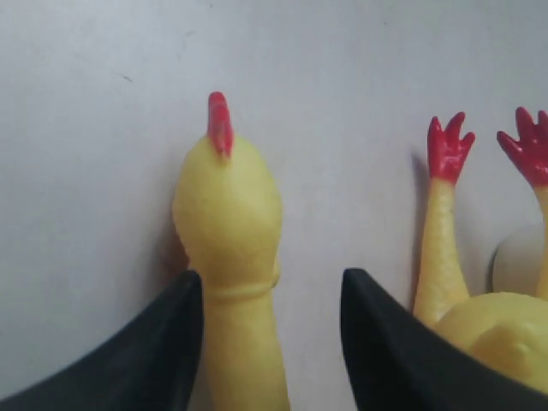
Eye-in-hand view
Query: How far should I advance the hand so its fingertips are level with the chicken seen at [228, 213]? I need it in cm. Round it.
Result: 2 centimeters
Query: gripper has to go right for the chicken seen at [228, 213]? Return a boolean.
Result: false
